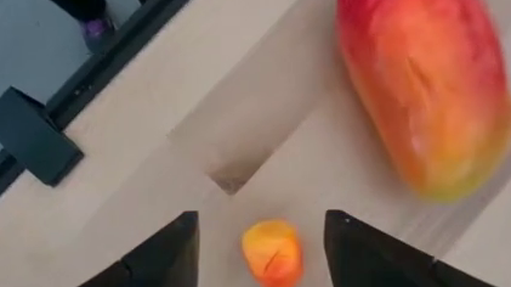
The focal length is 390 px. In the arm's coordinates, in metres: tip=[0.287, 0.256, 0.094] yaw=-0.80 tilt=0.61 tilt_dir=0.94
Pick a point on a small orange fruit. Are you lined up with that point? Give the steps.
Small orange fruit: at (272, 257)
Where the gripper would land, going straight down: (264, 235)
Error right in the picture ~ 0.002 m
Error up in the picture ~ -0.009 m
Picture right, in the arm's axes = (cos(yaw), sin(yaw)) = (cos(-0.80), sin(-0.80)) = (0.697, -0.717)
Picture up, in the arm's axes = (-sin(yaw), cos(yaw)) = (0.717, 0.697)
Move = error right * picture right + error up * picture up = 0.002 * (0.697, -0.717) + (-0.009) * (0.717, 0.697) = (-0.005, -0.008) m
New position = tip + move = (0.287, 0.256) + (-0.005, -0.008) = (0.282, 0.248) m
Distance to move = sqrt((-0.005)**2 + (-0.008)**2) = 0.009 m
Lined up (within 0.02 m)? 0.009 < 0.02, so yes
